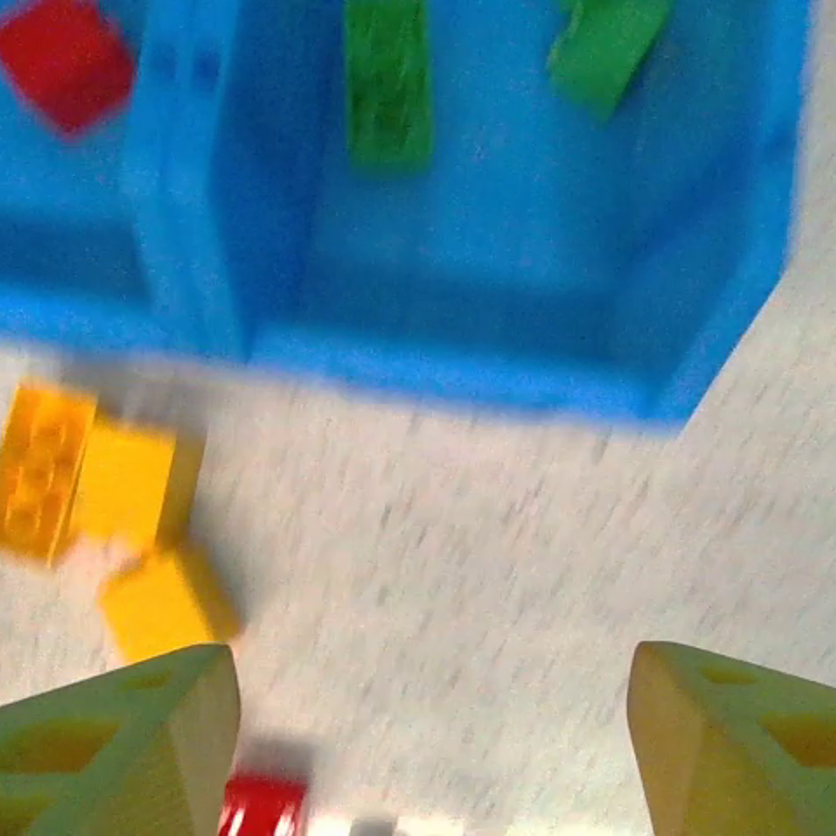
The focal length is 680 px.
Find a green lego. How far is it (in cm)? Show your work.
Location: (391, 122)
Edge pixels: (347, 85), (431, 85)
Apparent span = 431 - 347 = 84 px
Physical span ≈ 3.2 cm
Distance from the camera = focal length · physical span / apparent span = 680 · 3.2 / 84 = 25.9 cm
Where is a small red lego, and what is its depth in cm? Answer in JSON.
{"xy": [263, 805], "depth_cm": 24.9}
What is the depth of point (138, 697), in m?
0.074
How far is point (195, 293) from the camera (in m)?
0.193
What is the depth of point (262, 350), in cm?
21.5
